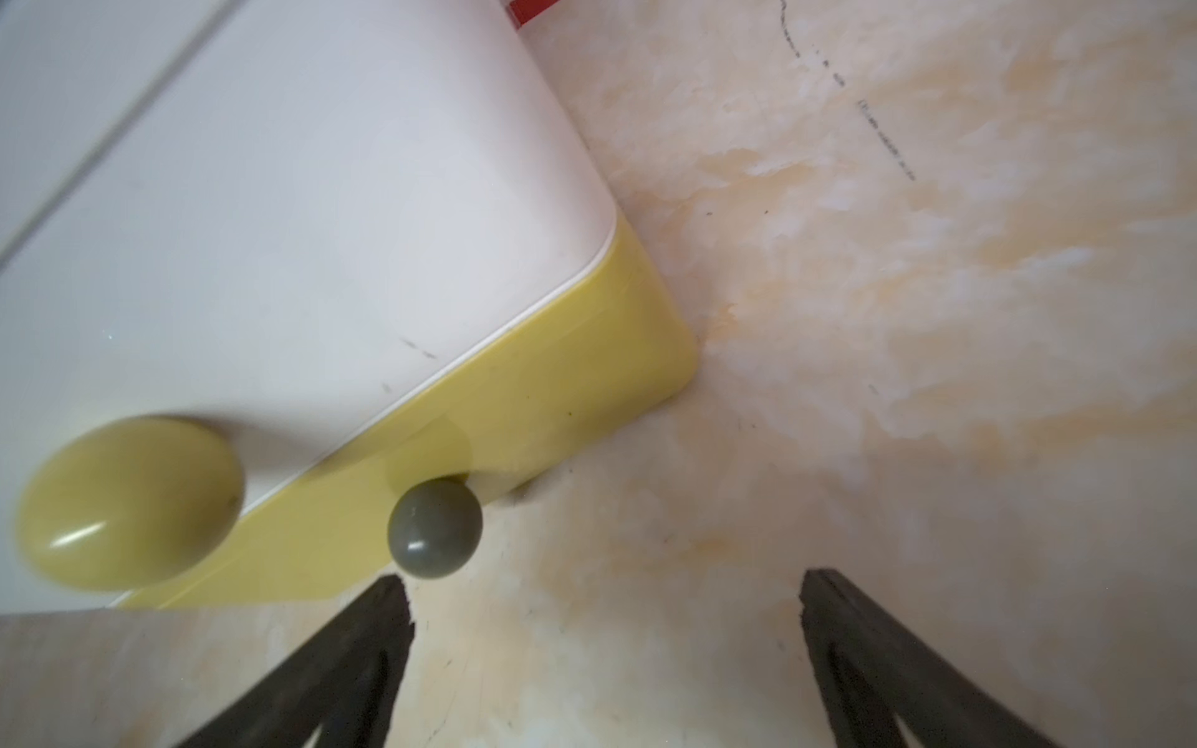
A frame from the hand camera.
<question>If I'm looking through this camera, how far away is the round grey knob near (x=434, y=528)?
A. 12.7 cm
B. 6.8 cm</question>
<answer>A</answer>
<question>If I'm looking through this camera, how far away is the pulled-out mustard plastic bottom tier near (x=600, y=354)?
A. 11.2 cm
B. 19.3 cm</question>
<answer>A</answer>
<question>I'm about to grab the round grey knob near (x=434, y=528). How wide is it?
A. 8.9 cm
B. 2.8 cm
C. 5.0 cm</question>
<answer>B</answer>
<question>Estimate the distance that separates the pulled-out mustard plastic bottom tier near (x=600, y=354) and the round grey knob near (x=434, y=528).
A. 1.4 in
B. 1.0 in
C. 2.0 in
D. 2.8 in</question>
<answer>D</answer>
